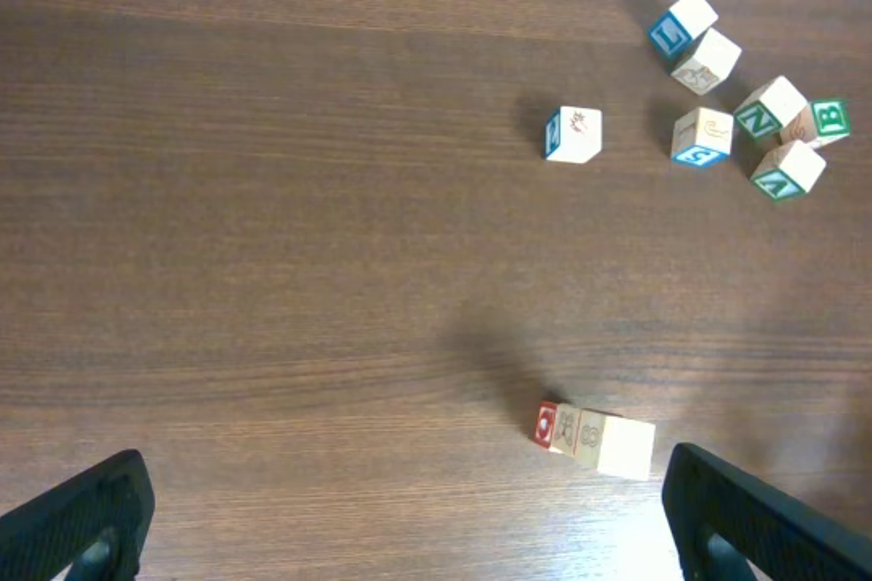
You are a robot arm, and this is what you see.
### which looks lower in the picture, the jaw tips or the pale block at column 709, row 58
In the picture, the jaw tips appear lower than the pale block at column 709, row 58.

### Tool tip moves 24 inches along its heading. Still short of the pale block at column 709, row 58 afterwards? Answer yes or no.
no

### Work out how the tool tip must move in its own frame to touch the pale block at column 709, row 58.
In the end effector's frame, the offset from the fingertips to the pale block at column 709, row 58 is 0.225 metres right, 0.058 metres up and 0.360 metres forward.

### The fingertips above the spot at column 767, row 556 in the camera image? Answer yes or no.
Yes.

